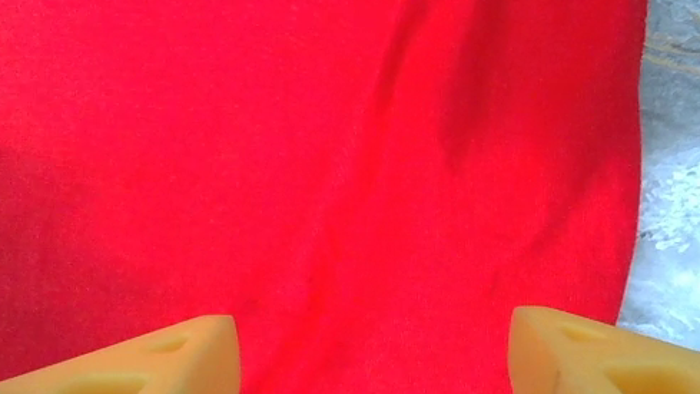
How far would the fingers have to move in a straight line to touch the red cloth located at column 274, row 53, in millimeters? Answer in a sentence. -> Measured at the fingertips, my distance to the red cloth is 138 mm.
